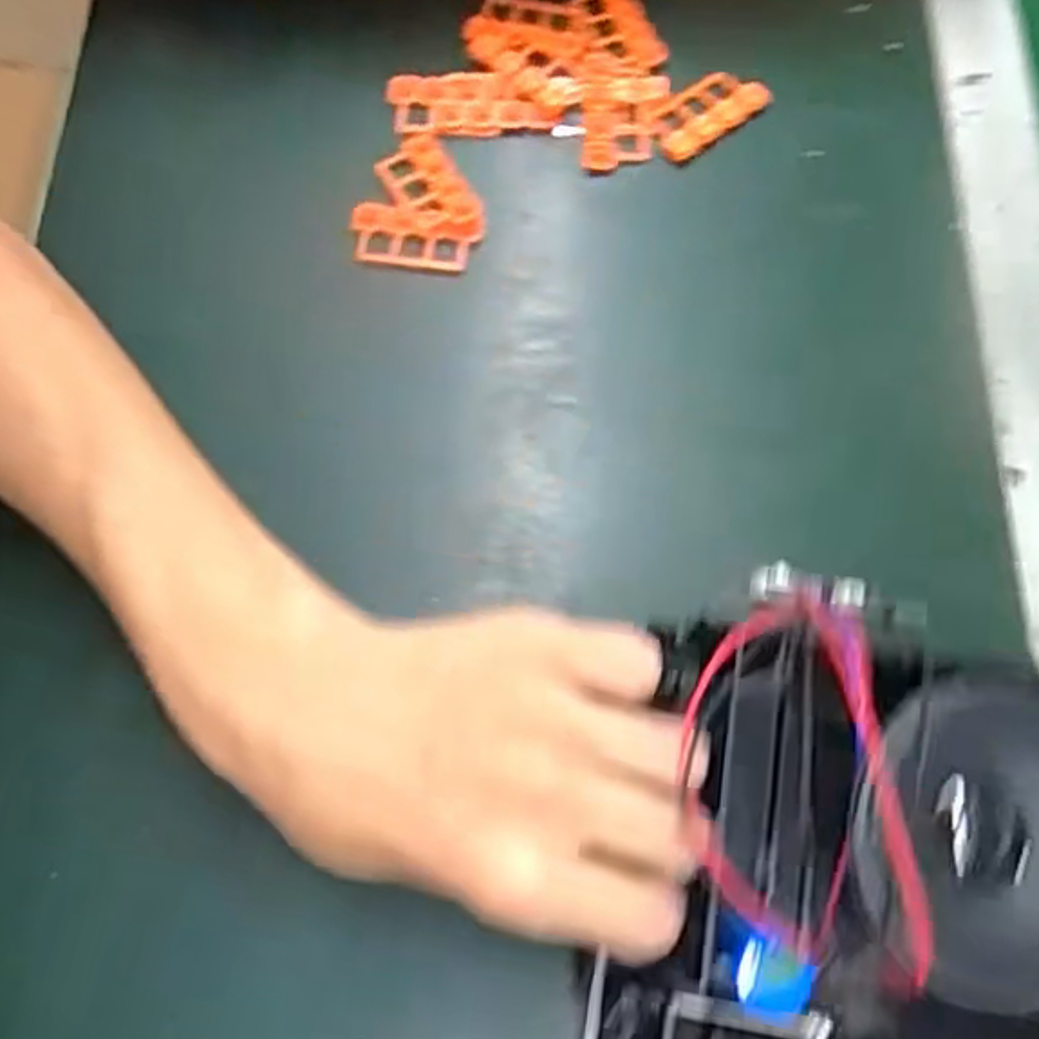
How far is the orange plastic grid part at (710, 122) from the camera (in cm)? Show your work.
Edges: (658, 151), (761, 82)
Actual span ≈ 5.5 cm
Apparent span = √((761 - 658)² + (151 - 82)²) = 124 px
Focal length ≈ 1040 px
Depth = focal length × actual span / apparent span = 1040 × 5.5 / 124 = 46.1 cm
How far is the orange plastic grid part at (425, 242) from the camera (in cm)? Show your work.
Edges: (348, 228), (484, 235)
Actual span ≈ 5.7 cm
Apparent span = √((484 - 348)² + (235 - 228)²) = 136 px
Depth = focal length × actual span / apparent span = 1040 × 5.7 / 136 = 43.6 cm
